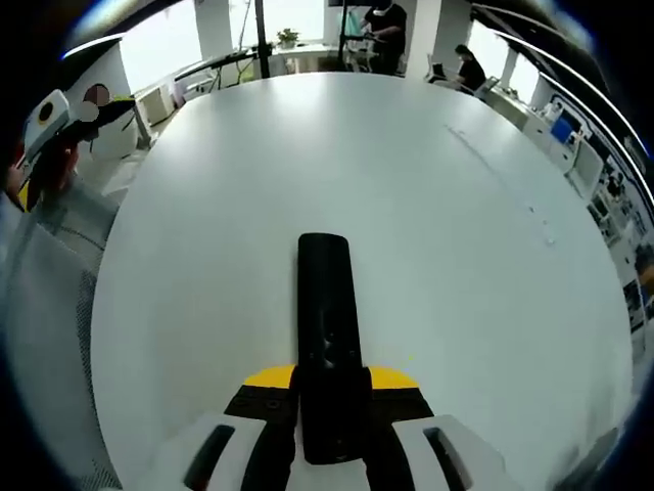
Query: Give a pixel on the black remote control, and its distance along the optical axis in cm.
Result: <328, 338>, 11.5 cm
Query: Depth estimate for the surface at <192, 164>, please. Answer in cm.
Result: Around 23.0 cm.
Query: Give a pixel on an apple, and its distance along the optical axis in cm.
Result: The camera can't see the apple from here.
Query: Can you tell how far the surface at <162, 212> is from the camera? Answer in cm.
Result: Around 18.7 cm.
